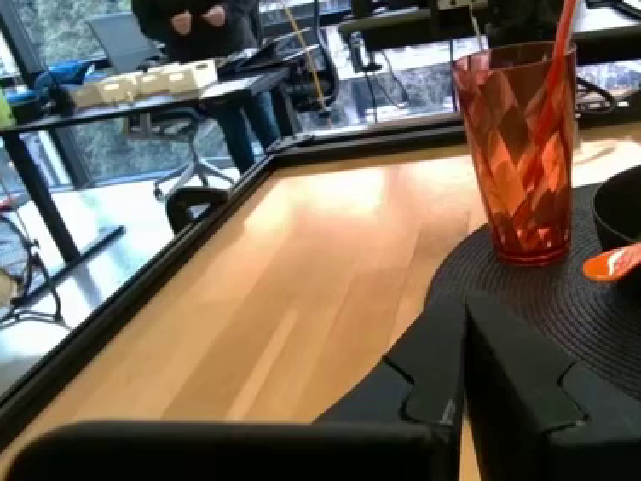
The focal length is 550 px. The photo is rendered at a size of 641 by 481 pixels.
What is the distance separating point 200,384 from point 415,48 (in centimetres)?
107.5

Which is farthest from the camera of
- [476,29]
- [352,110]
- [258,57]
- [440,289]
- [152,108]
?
[352,110]

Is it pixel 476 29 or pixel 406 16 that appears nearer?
pixel 476 29

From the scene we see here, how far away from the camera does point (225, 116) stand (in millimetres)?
2931

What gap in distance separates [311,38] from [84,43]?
5.112 feet

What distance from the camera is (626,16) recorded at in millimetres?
981

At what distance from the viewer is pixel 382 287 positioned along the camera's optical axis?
47.8 cm

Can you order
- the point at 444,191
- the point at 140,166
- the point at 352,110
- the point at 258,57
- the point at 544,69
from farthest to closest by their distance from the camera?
the point at 140,166 → the point at 352,110 → the point at 258,57 → the point at 444,191 → the point at 544,69

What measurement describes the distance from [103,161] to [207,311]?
391.4cm

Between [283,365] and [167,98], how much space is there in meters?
2.146

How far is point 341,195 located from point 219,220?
0.151 metres

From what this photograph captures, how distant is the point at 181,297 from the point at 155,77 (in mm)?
2071

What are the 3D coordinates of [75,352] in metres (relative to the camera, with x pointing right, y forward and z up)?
(-0.192, 0.479, -0.089)

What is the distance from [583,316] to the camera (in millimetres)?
360

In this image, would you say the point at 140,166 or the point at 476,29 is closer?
the point at 476,29

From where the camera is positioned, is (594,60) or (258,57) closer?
(594,60)

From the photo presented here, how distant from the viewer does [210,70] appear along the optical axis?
2429mm

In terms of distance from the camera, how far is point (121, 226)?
139.95 inches

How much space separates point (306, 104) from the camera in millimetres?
3158

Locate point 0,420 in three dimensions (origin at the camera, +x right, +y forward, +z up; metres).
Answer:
(-0.214, 0.417, -0.122)

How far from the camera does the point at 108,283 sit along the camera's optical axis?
287.5 centimetres

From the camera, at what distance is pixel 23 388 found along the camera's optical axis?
1.462 ft

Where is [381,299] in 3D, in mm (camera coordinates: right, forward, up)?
(52, 462, -49)
